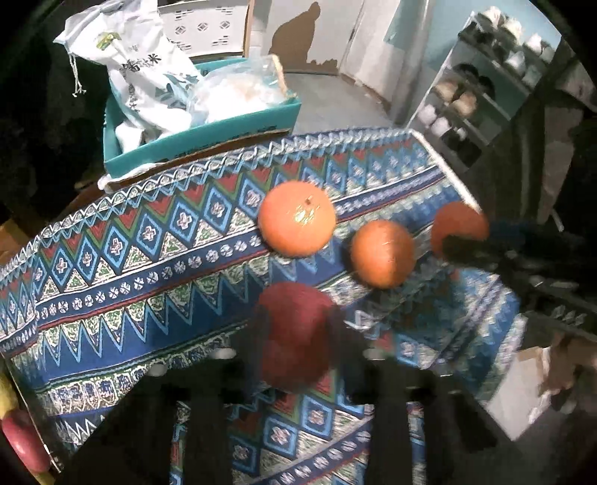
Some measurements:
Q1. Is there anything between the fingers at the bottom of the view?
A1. Yes, a round, dark red fruit is between them.

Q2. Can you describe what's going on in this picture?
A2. A table is covered with a blue cloth with colorful geometric patterns, and several round fruits are on or just above it. Dark gripper fingers reach in from the bottom around a red fruit, and another dark gripper is on the right. Behind the table's contents are a teal box filled with bags and, farther back, a rack of shoes.

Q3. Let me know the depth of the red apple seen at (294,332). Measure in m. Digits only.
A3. 0.115

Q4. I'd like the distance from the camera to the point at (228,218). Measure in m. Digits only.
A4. 0.208

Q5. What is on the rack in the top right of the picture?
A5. Shoes

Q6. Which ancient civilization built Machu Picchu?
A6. Machu Picchu was built by the Inca in the 15th century.

